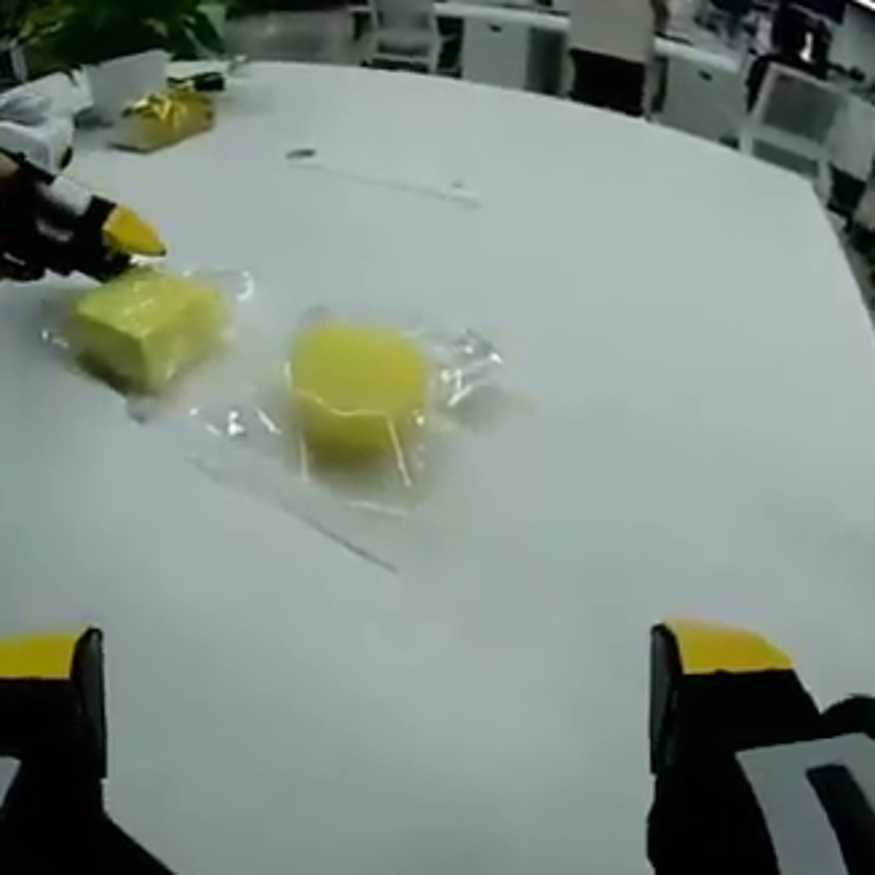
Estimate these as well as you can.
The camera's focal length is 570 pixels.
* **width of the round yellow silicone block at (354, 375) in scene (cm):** 7.1
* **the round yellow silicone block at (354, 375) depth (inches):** 11.7
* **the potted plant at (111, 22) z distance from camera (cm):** 70.4
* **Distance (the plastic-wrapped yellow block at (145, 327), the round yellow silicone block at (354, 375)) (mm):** 137
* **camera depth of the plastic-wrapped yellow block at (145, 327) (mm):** 328
